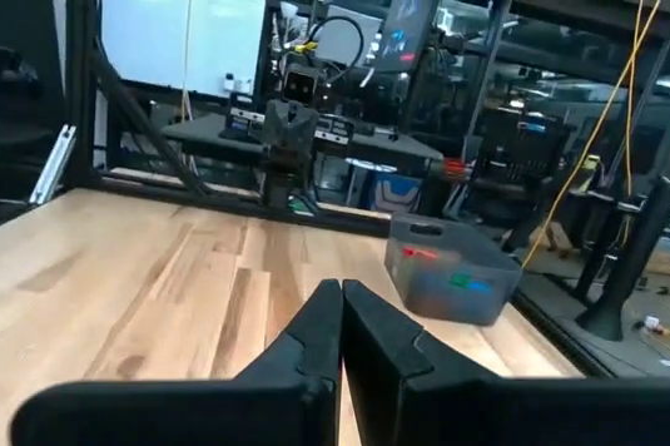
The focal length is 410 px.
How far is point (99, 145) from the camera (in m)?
0.730
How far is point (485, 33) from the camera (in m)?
3.012
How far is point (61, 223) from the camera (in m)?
0.572
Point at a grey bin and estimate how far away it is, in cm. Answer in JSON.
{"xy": [448, 282], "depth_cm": 50.1}
